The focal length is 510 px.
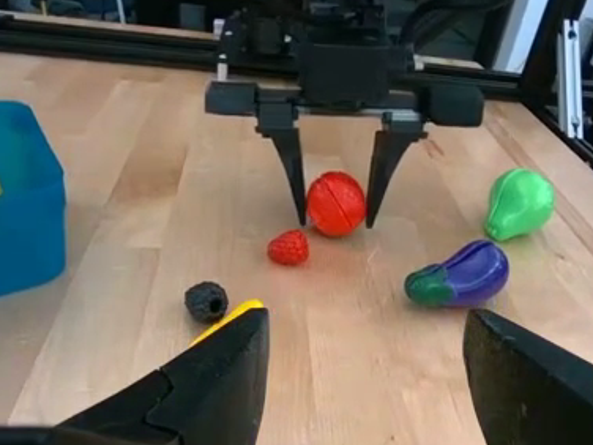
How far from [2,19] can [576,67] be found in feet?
2.34

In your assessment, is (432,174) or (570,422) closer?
(570,422)

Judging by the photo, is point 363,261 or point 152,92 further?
point 152,92

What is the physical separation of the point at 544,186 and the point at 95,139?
14.90 inches

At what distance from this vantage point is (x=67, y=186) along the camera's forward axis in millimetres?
391

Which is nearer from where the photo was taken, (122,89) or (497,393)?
(497,393)

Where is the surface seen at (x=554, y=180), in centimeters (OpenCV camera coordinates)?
(25.6, -4.1, 49.5)

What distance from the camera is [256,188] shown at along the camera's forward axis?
0.42m

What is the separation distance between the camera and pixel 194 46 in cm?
66.1

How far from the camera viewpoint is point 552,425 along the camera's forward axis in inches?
2.66

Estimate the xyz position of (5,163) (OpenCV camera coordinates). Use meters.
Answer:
(-0.200, -0.040, 0.359)

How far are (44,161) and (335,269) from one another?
18.9cm

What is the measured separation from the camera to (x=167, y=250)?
13.40 inches

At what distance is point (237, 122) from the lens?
1.716ft

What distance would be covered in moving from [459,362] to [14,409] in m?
0.23

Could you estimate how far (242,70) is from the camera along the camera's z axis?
0.63 metres

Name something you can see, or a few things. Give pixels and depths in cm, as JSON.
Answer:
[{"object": "dark berry", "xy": [208, 299], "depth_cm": 28.0}]

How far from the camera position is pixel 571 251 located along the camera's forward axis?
0.39 metres
